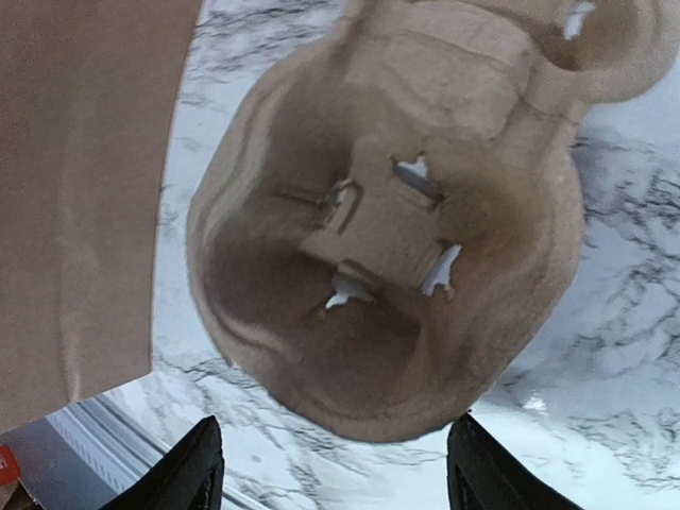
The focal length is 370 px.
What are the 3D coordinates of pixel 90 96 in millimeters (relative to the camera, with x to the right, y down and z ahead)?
(-103, -66, 123)

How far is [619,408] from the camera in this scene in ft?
0.336

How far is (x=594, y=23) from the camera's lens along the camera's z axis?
91 mm

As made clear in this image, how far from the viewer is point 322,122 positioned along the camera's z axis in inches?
4.27

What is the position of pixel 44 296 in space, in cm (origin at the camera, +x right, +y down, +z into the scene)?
(-12.7, 2.0, 12.7)

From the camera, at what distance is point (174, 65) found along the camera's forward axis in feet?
0.522

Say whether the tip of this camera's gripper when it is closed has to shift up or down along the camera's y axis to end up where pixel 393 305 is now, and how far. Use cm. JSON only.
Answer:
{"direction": "up", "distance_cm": 3.3}

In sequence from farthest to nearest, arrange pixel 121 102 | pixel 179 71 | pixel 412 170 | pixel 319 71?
pixel 179 71 → pixel 121 102 → pixel 412 170 → pixel 319 71

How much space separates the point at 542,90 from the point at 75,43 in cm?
17.0

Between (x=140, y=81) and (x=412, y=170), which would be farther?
(x=140, y=81)

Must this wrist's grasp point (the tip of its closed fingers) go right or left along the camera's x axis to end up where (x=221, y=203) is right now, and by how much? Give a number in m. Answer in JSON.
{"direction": "left", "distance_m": 0.034}

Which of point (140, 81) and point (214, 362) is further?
point (214, 362)

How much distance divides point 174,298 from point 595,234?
192mm

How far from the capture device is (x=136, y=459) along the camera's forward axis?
224 millimetres

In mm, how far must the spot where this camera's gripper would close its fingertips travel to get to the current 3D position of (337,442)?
66

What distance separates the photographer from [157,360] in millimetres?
193

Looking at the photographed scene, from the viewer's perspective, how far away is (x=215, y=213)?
0.106m

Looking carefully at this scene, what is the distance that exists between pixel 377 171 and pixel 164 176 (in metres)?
0.117

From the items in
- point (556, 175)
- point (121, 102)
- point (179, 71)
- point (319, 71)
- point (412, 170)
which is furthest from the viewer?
point (179, 71)

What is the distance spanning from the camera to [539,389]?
116 mm

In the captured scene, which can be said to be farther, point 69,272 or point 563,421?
point 69,272

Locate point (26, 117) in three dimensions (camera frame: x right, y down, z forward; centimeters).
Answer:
(-11.7, -5.1, 9.9)

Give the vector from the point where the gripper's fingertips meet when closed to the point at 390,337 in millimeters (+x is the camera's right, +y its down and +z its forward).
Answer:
(18, -24, 22)

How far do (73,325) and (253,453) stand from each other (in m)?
0.112

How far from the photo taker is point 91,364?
0.514ft
